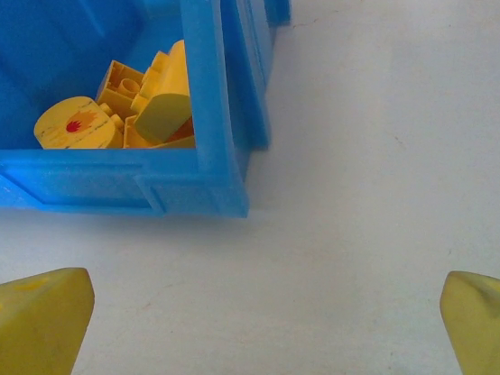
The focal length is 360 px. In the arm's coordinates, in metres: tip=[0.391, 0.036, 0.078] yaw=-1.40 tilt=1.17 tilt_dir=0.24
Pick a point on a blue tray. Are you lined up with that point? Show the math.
Blue tray: at (64, 9)
Going straight down, the gripper lands at: (292, 345)
Gap right in the picture ≈ -0.138 m
Gap up in the picture ≈ 0.191 m
Picture right, in the arm's axes = (cos(yaw), sin(yaw)) = (cos(-1.40), sin(-1.40)) = (0.170, -0.985)
Picture up, in the arm's axes = (-sin(yaw), cos(yaw)) = (0.985, 0.170)
Move = gap right × picture right + gap up × picture up = -0.138 × (0.170, -0.985) + 0.191 × (0.985, 0.170) = (0.165, 0.168) m
Target = tip + move = (0.391, 0.036) + (0.165, 0.168) = (0.556, 0.204) m
Distance to move = √(0.165² + 0.168²) = 0.235 m
Lined up (within 0.02 m)? 0.235 ≥ 0.02, so no
